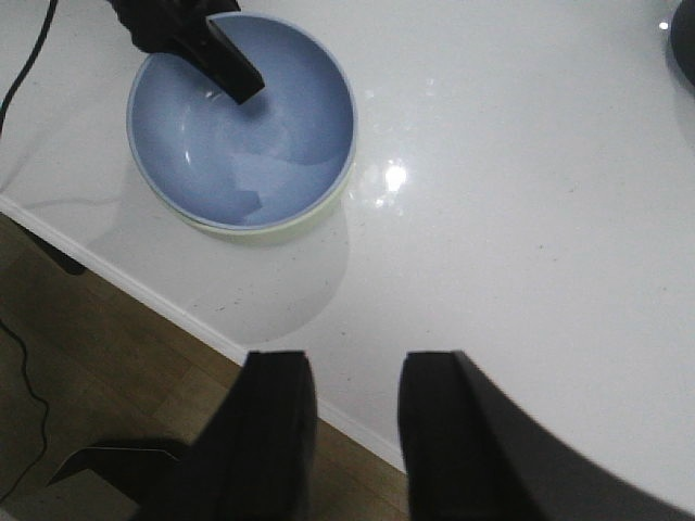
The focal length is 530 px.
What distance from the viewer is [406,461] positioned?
9.9 centimetres

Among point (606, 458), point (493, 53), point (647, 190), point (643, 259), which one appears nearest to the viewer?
point (606, 458)

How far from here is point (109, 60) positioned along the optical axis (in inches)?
17.32

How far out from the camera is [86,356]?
1.073m

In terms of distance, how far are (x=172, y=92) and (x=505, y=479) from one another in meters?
0.325

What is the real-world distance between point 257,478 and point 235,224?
277 mm

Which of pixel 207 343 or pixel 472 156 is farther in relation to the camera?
pixel 472 156

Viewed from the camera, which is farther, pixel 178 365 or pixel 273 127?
pixel 178 365

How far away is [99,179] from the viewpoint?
1.280ft

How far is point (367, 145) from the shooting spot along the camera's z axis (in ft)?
1.323

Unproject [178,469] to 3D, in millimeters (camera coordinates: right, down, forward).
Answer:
(-24, 32, 78)

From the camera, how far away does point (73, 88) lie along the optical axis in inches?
16.80

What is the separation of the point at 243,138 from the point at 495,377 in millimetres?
231

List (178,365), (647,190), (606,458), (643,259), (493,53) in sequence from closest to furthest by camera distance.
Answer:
1. (606,458)
2. (643,259)
3. (647,190)
4. (493,53)
5. (178,365)

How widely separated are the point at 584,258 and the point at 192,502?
343 millimetres

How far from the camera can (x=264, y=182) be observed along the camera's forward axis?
14.72 inches

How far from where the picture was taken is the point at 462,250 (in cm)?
36.5

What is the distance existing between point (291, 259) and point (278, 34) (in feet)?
0.475

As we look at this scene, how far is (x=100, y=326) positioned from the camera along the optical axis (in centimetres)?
110.0

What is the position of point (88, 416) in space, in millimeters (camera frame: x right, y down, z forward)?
(-484, 319, 1023)

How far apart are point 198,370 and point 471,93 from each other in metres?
0.828

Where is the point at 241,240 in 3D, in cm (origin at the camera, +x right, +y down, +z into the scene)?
(-6.1, -0.5, 32.1)

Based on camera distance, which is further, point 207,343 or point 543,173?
point 543,173
